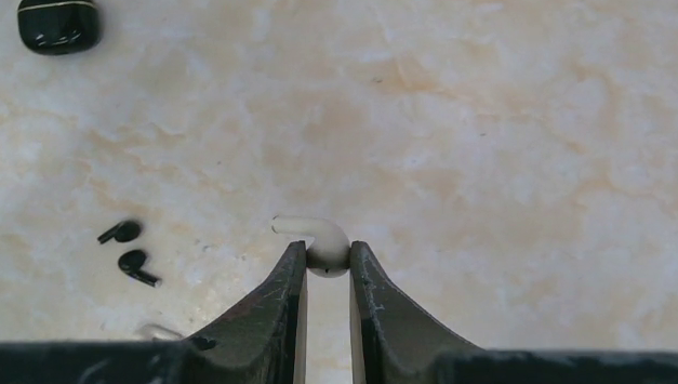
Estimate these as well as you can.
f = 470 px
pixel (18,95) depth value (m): 0.34
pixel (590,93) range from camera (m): 0.35
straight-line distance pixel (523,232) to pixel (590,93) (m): 0.12
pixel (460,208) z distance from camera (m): 0.34
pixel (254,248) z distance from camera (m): 0.33
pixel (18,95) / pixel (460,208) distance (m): 0.33
